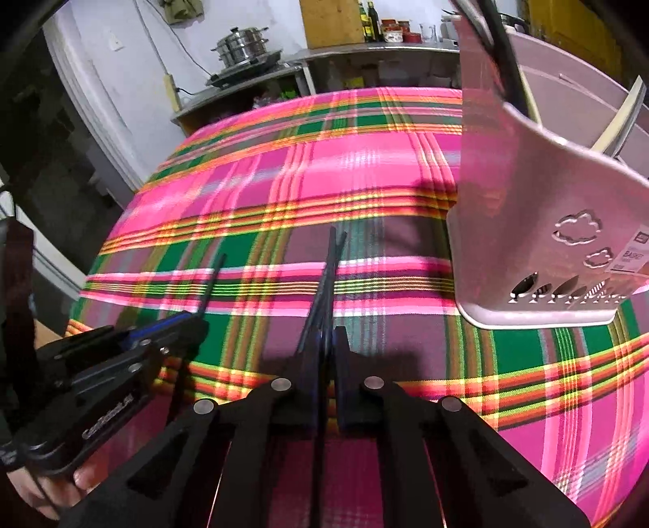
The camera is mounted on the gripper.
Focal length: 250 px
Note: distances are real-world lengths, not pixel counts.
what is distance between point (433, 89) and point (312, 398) 0.501 meters
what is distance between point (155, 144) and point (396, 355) 1.368 meters
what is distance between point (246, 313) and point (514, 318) 0.166 meters
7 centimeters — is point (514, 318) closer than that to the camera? no
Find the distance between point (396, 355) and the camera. 0.122 meters
